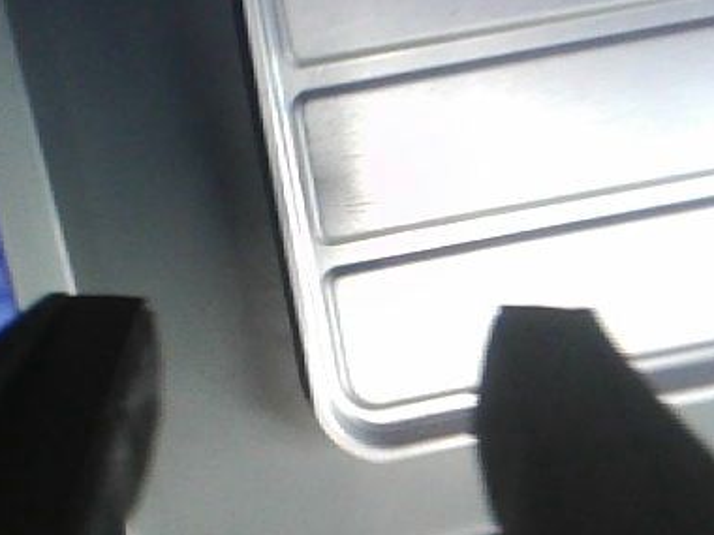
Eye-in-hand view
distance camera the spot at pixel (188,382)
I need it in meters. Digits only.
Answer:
0.202
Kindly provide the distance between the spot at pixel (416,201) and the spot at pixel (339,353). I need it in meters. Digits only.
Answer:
0.036
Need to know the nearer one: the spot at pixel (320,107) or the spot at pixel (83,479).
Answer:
spot at pixel (83,479)
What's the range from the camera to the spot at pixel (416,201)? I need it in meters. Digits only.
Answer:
0.194
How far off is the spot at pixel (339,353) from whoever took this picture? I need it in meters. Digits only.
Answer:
0.198
